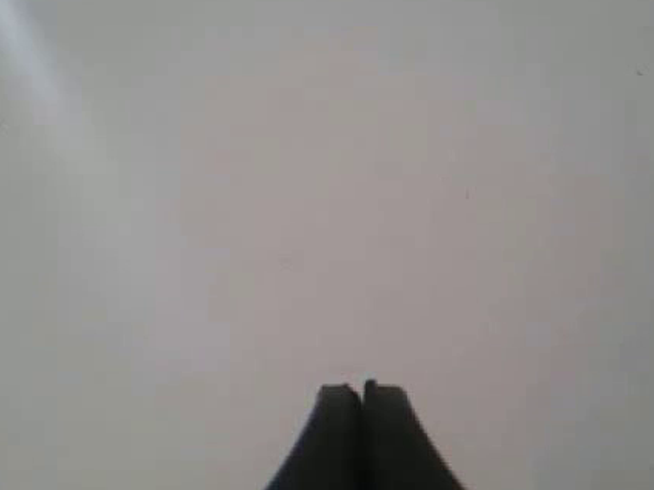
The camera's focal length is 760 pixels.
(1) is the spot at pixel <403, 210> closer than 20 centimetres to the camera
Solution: No.
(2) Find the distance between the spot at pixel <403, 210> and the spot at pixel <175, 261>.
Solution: 10.4 centimetres.
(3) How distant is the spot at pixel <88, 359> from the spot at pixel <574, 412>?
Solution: 18.5 centimetres.
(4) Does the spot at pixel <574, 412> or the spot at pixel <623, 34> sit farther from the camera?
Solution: The spot at pixel <623, 34>.
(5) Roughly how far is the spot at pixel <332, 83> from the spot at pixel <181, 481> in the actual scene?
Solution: 24.7 centimetres.
